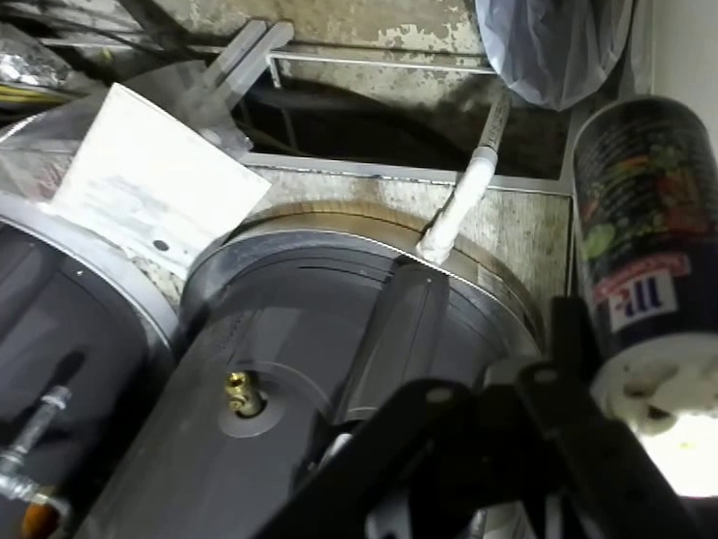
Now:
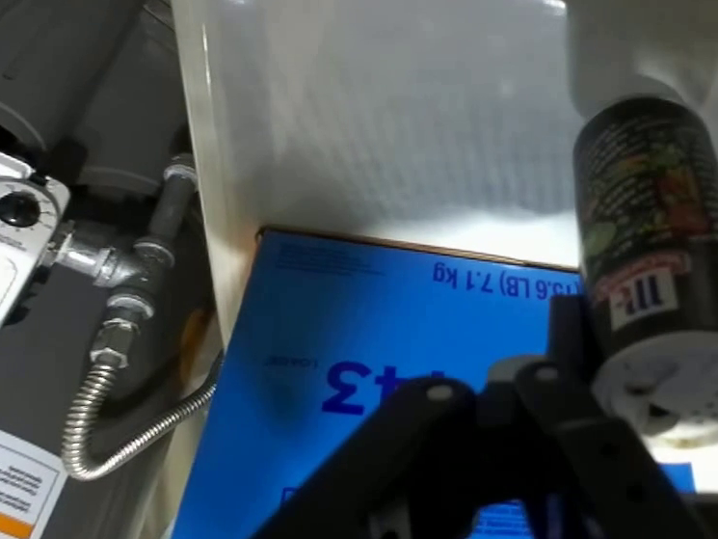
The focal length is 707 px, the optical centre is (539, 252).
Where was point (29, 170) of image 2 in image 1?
hidden
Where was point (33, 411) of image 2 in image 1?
out of view
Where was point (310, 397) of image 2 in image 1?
out of view
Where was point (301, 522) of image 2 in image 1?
on the gripper
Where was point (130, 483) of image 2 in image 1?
out of view
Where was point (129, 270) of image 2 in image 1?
hidden
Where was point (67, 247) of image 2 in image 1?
hidden
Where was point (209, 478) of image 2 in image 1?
out of view
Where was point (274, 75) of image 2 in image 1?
out of view
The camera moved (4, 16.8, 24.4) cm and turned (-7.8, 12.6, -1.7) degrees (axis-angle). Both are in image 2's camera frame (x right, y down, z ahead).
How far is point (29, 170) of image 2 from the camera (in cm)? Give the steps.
Same point in image 1: hidden, so can't triangulate
Estimated depth: about 47.3 cm
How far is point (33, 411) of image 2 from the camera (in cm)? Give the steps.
Same point in image 1: out of view, so can't triangulate
Estimated depth: about 48.8 cm
